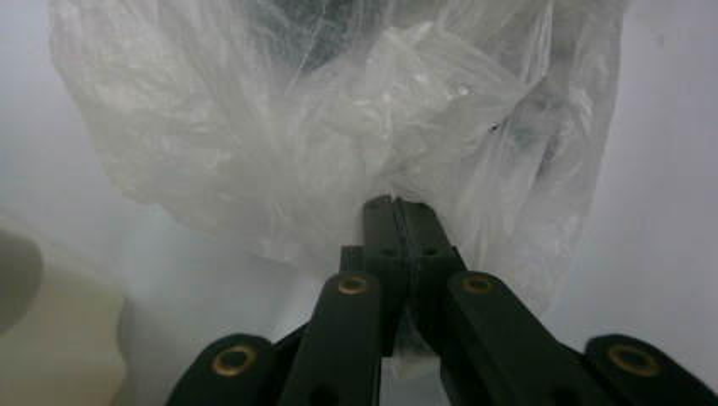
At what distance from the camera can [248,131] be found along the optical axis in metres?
0.120

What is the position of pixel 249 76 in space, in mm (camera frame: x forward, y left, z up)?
(127, 38, 44)

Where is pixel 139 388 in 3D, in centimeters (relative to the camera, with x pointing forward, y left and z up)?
(11.1, 6.7, -5.7)

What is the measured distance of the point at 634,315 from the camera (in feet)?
0.365

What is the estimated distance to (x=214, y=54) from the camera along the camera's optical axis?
0.418 feet

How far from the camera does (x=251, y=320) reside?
0.109 m

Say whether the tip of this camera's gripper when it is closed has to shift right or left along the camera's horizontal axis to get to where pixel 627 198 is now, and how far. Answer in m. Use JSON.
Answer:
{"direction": "right", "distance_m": 0.083}

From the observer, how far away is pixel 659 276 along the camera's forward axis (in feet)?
0.377

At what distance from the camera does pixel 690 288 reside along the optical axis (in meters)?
0.114

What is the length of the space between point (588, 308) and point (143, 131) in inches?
5.94

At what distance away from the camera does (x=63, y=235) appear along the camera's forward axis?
0.130 meters

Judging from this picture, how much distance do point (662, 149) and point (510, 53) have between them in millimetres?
66

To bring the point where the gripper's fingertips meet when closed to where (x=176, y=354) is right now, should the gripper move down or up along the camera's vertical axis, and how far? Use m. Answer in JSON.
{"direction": "down", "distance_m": 0.040}

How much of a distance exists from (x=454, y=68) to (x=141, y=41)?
0.350ft

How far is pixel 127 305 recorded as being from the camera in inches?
4.76

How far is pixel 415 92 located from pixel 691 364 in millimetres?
117

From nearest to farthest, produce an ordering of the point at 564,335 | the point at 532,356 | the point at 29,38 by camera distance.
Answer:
the point at 532,356 < the point at 564,335 < the point at 29,38

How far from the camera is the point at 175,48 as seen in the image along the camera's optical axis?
12.5 cm

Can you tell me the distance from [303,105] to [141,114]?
2.06 inches

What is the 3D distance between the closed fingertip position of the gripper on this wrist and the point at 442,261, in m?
0.037

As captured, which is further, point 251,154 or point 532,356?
point 251,154

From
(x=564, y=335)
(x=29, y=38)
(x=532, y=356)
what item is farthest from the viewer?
(x=29, y=38)

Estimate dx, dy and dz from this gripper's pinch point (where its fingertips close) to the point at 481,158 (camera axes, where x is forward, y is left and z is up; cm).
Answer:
(0.4, -3.0, 2.2)

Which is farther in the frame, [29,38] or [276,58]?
[29,38]

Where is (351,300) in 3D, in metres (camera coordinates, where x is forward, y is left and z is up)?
(0.067, 0.001, -0.018)

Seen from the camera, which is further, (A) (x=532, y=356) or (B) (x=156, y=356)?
(B) (x=156, y=356)

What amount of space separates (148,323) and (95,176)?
61 millimetres
